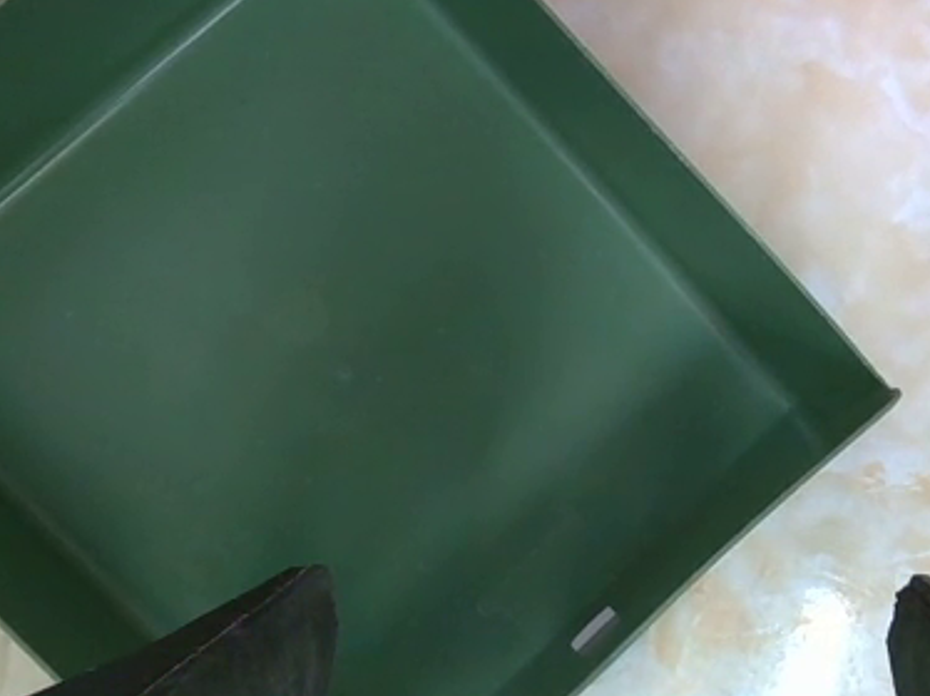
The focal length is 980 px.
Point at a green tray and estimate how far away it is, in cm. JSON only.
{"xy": [264, 252], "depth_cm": 26.8}
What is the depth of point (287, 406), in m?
0.269
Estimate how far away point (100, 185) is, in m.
0.262
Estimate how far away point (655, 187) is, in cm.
25.0
